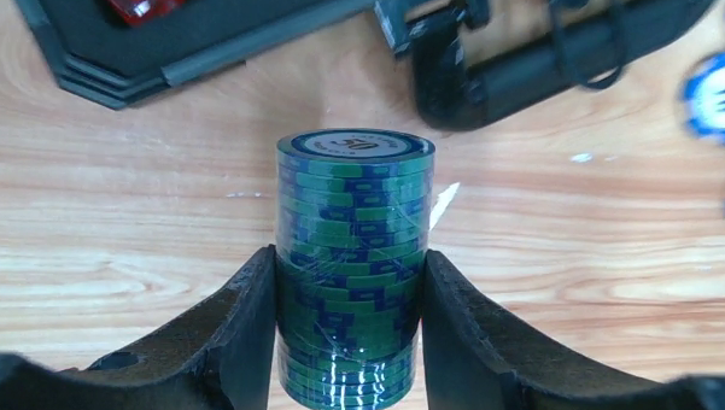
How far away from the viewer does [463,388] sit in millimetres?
93

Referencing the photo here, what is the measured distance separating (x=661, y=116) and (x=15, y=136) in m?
0.26

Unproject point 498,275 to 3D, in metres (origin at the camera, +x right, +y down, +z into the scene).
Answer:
(0.061, 0.031, 0.233)

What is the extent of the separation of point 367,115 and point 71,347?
0.15 m

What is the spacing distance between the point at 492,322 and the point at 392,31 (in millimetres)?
95

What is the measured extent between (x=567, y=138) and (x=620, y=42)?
0.04 m

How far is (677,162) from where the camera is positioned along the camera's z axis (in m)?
0.24

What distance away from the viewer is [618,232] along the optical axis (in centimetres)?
24.1

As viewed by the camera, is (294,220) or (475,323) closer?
(475,323)

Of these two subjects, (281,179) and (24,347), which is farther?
(24,347)

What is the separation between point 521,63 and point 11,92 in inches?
7.15

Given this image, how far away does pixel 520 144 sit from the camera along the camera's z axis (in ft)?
0.73

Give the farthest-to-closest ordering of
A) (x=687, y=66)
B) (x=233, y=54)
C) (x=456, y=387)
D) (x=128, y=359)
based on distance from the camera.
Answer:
(x=687, y=66) → (x=233, y=54) → (x=456, y=387) → (x=128, y=359)

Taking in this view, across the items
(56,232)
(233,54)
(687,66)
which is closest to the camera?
(233,54)

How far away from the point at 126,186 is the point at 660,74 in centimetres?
22.7

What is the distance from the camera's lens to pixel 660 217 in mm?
244

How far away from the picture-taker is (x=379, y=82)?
8.02 inches

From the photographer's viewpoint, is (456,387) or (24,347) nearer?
(456,387)

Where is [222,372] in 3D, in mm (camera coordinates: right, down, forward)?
(-20, 24, 76)

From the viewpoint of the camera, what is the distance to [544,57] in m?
0.19

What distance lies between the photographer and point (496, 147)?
0.721ft

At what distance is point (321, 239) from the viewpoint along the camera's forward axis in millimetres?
120

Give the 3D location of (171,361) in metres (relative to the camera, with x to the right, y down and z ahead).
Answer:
(-0.027, 0.022, 0.073)
